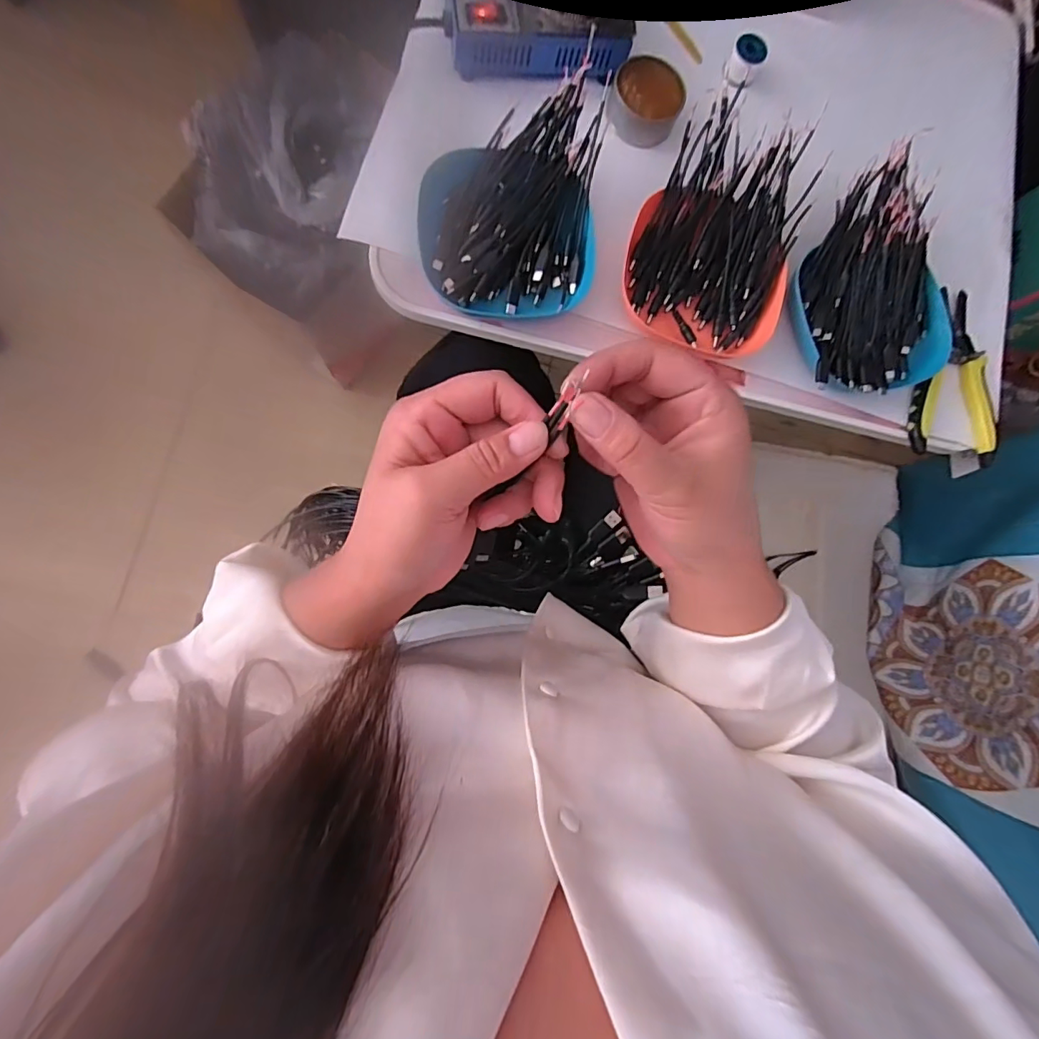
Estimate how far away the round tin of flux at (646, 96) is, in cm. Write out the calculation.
Edges: (646, 55), (646, 148)
True size across the line of sight ≈ 8.1 cm
Size in pixels = 148 − 55 = 93 px
Focal length ≈ 510 px
Distance from the camera = focal length × true size / size in pixels = 510 × 8.1 / 93 = 44.4 cm
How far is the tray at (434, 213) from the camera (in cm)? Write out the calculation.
Edges: (417, 236), (595, 237)
True size across the line of sight ≈ 14.3 cm
Size in pixels = √((595 − 417)² + (237 − 236)²) = 178 px
Distance from the camera = focal length × true size / size in pixels = 510 × 14.3 / 178 = 41.0 cm
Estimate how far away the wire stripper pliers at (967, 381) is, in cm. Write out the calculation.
Edges: (940, 289), (928, 440)
True size across the line of sight ≈ 13.9 cm
Size in pixels = √((940 − 928)² + (440 − 289)²) = 151 px
Distance from the camera = focal length × true size / size in pixels = 510 × 13.9 / 151 = 46.9 cm
